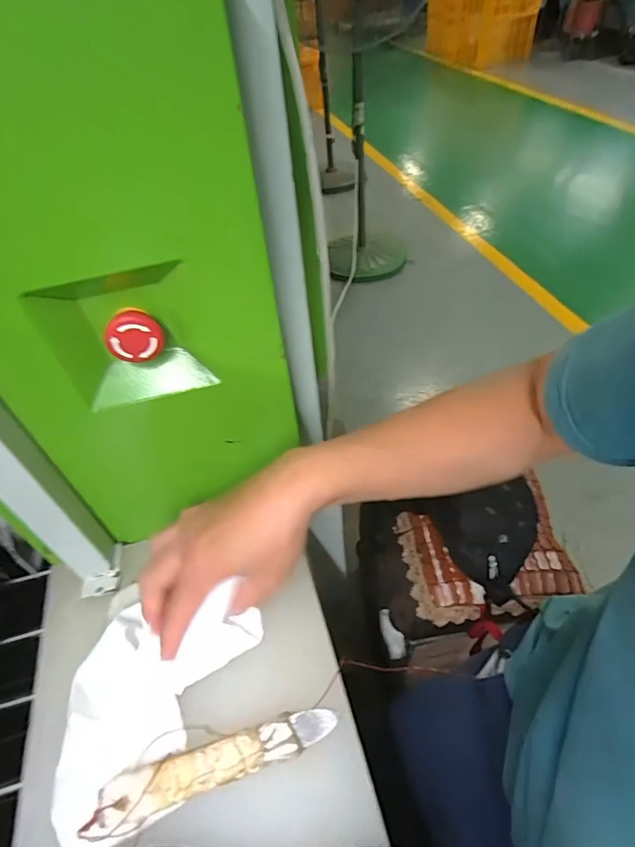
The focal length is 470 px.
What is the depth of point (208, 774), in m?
0.320
